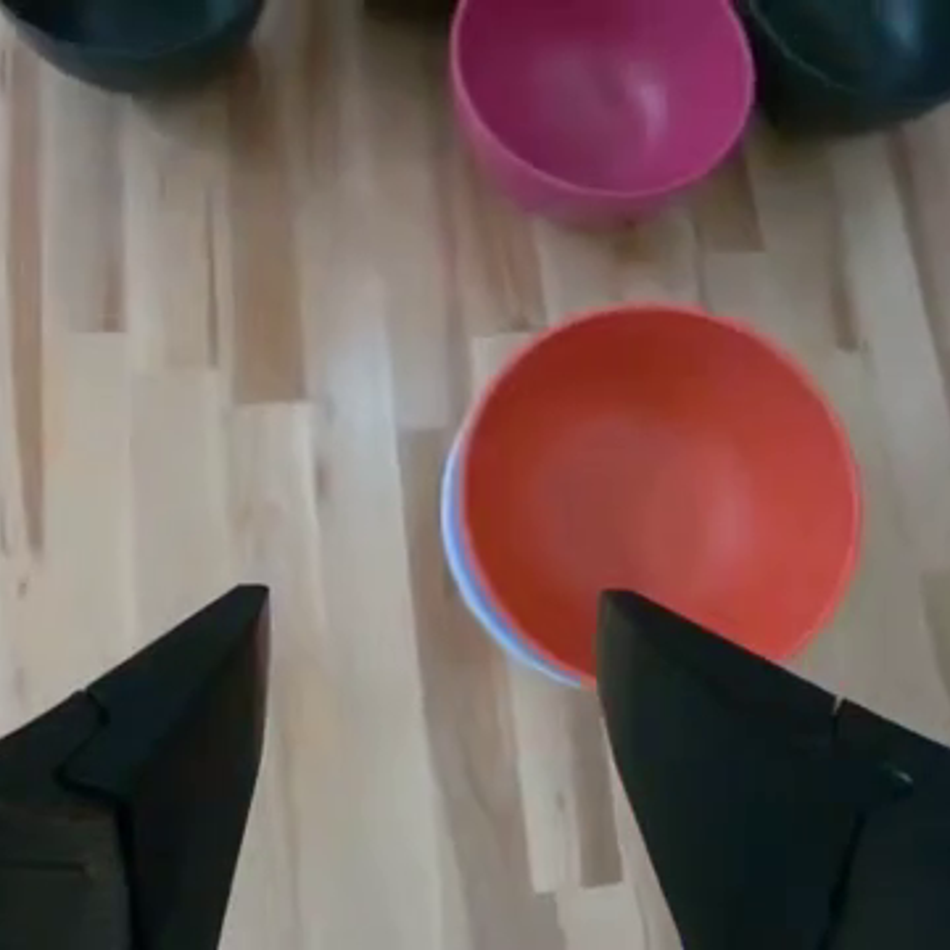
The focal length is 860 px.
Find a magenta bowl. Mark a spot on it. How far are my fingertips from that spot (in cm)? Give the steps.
Where the fingertips would meet: pixel (448, 631), depth ≈ 11.0 cm
Magenta bowl: pixel (602, 96), depth ≈ 47.1 cm
Forward = object depth - fingertip depth = 47.1 - 11.0 = 36.1 cm
Right of the fingertips ≈ 11.9 cm
Down from the fingertips ≈ -23.3 cm
Distance = sqrt(forward^2 + right^2 + down^2) = sqrt(36.1^2 + 11.9^2 + (-23.3)^2) = 44.6 cm
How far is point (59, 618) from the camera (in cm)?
41.2
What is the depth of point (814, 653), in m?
0.436
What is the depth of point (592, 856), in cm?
40.7
